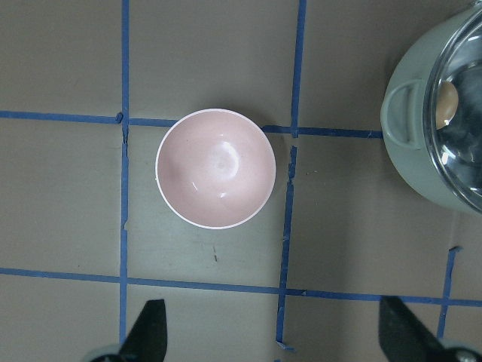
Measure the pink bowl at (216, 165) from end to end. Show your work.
Physical span ≈ 14.5 cm
Opposite edges: (215, 109), (215, 228)
Span in the image = 228 - 109 = 119 px
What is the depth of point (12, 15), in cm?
47.7
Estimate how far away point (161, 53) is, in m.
0.48
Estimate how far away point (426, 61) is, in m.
0.36
